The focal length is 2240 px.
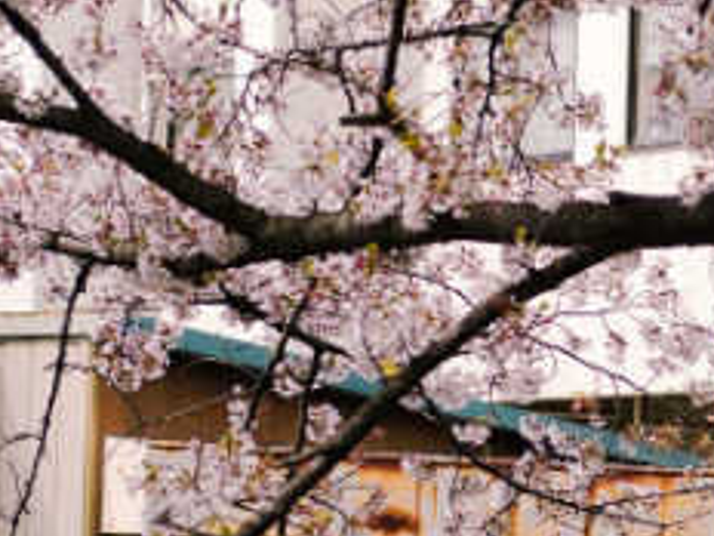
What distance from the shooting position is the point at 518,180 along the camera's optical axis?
660 centimetres

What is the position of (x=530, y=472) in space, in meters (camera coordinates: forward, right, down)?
(7.31, 0.57, 0.67)

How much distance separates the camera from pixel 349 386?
14690 mm

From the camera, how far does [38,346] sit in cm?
1591

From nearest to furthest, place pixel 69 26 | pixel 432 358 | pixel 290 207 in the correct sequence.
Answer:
pixel 432 358, pixel 290 207, pixel 69 26

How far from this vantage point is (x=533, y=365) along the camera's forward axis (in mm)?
7156

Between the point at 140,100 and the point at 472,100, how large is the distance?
555 inches

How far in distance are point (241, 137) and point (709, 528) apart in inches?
358

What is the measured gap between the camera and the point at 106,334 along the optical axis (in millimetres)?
7494

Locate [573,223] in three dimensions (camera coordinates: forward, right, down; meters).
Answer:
(4.54, 0.44, -0.09)

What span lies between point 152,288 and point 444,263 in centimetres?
227

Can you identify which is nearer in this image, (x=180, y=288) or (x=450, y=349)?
(x=450, y=349)

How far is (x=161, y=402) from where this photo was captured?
14951mm

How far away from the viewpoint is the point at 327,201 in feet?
21.0

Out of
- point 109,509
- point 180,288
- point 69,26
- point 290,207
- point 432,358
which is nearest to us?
point 432,358

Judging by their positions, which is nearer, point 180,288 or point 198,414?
point 180,288

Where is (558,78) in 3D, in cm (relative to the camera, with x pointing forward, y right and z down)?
(696, 62, -59)

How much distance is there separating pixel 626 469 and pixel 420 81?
33.9 ft

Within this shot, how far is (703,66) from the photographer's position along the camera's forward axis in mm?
4881

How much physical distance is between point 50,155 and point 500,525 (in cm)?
182

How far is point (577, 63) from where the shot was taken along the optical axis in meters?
20.4

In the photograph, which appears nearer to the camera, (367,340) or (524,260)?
(524,260)

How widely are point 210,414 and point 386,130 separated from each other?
971 centimetres
